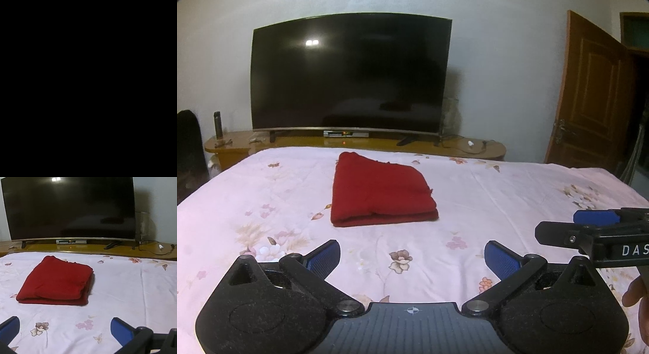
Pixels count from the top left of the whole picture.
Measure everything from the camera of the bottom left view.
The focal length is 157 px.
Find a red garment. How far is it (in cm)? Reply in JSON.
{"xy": [57, 284], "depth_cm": 48.7}
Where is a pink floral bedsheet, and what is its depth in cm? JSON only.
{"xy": [164, 286], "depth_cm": 46.1}
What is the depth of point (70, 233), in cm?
124.1
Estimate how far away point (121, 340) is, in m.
0.107
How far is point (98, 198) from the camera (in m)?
1.003
